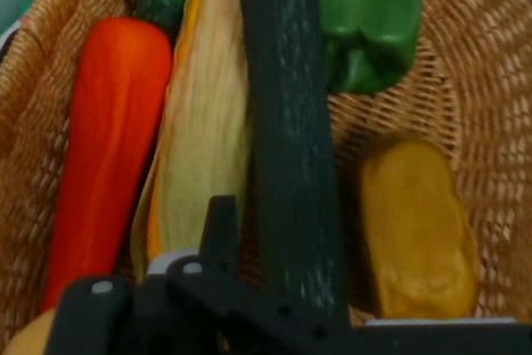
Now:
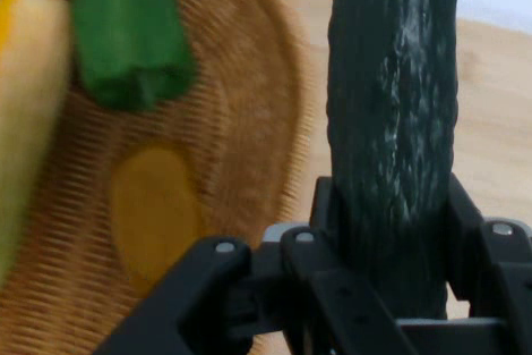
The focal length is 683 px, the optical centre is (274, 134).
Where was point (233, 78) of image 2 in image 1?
[470, 82]
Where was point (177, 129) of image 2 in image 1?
[404, 133]
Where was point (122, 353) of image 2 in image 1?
on the gripper
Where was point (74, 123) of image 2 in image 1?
hidden
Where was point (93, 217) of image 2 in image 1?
hidden
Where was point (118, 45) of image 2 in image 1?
[383, 19]
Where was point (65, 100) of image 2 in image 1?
hidden
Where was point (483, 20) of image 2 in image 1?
out of view
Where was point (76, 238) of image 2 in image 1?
hidden
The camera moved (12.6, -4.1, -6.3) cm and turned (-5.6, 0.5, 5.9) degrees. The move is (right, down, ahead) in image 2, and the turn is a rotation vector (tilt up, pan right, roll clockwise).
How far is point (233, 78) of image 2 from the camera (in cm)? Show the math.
In image 1: (470, 82)
Lens distortion: small
With the camera's turn undone = (470, 82) rotated by (5.6, -0.5, -5.9) degrees = (456, -5)
Shift in x = 456 - 233 = 223 px
Pixels from centre = 456 - 274 = 182 px
Depth = (focal length * move right - pixels from centre * move ahead) / shift = (683 * 12.6 - 182 * (-6.3)) / 223 = (8605.8 - (-1146.6)) / 223 = 9752.4 / 223 = 43.7 cm
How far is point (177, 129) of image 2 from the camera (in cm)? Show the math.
In image 1: (404, 133)
Lens distortion: small
With the camera's turn undone = (404, 133) rotated by (5.6, -0.5, -5.9) degrees = (394, 53)
Shift in x = 394 - 177 = 217 px
Pixels from centre = 394 - 274 = 120 px
Depth = (focal length * move right - pixels from centre * move ahead) / shift = (683 * 12.6 - 120 * (-6.3)) / 217 = (8605.8 - (-756)) / 217 = 9361.8 / 217 = 43.1 cm
